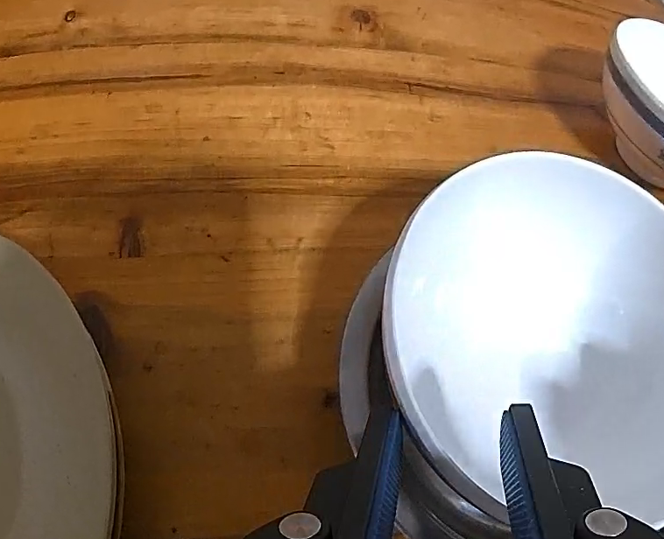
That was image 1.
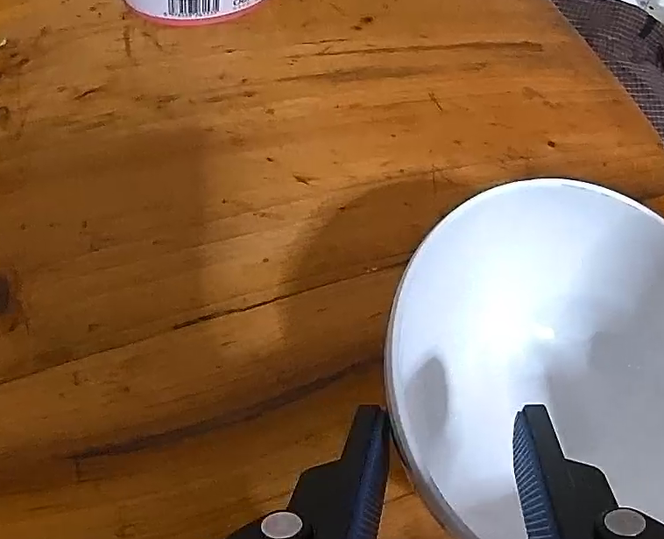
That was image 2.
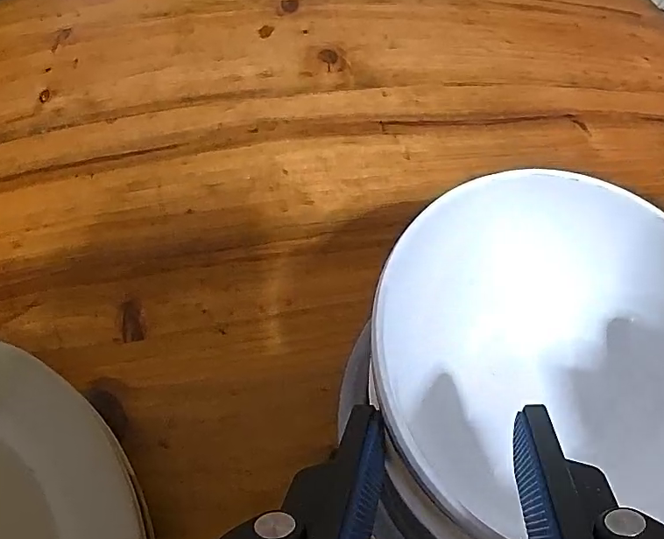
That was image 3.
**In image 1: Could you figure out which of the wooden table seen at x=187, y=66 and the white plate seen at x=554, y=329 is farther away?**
wooden table

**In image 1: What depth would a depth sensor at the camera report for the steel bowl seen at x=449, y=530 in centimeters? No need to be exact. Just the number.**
12

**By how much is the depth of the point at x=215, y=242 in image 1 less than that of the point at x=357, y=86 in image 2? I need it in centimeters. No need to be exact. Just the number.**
3

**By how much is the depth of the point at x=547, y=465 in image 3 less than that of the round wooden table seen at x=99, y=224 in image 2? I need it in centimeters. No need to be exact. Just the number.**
10

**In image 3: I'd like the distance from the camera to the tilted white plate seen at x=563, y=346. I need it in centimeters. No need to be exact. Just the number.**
16

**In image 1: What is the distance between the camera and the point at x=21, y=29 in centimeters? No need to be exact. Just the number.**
26

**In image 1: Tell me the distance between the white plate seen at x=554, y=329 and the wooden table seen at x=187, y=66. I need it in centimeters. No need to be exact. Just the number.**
21

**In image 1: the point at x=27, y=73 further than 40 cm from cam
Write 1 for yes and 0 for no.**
0

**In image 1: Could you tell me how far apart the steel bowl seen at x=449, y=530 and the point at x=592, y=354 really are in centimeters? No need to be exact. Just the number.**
8

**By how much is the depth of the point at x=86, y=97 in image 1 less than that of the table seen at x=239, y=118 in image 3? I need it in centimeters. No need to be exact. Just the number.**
4

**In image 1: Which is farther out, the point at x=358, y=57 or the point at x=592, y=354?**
point at x=358, y=57

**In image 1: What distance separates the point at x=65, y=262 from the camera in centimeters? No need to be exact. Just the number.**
19

